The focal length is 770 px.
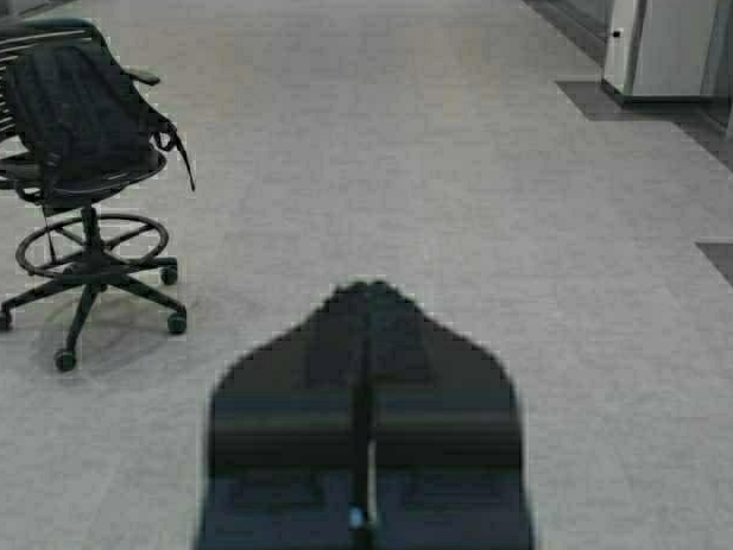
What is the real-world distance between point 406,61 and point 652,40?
76.69 inches

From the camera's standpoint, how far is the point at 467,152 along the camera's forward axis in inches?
156.71

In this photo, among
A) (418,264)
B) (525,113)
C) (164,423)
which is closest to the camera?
(164,423)

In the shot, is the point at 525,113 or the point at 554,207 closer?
the point at 554,207

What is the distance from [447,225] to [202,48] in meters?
3.960

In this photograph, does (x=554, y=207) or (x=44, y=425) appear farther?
(x=554, y=207)

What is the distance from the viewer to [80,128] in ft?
7.054

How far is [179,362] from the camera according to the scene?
229.7 centimetres

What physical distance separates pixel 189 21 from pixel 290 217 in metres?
4.969

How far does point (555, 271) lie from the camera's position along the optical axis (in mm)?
2779

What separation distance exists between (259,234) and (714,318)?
169.7 cm

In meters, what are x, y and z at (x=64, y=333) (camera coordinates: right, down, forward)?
(-0.947, 0.183, 2.466)

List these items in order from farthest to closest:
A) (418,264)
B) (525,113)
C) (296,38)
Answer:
1. (296,38)
2. (525,113)
3. (418,264)

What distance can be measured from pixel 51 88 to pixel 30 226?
3.948 ft

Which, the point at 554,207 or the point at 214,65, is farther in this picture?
the point at 214,65

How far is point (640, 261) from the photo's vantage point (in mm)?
2846

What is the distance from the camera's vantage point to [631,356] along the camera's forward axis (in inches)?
89.72

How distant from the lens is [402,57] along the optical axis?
6.088m

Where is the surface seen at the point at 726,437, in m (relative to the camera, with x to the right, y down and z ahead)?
(0.924, 0.420, 1.952)

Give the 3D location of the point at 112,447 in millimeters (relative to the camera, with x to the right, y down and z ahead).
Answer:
(-638, 434, 1974)

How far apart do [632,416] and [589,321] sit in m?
0.484

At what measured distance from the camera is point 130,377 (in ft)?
7.341

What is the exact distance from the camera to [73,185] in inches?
83.40
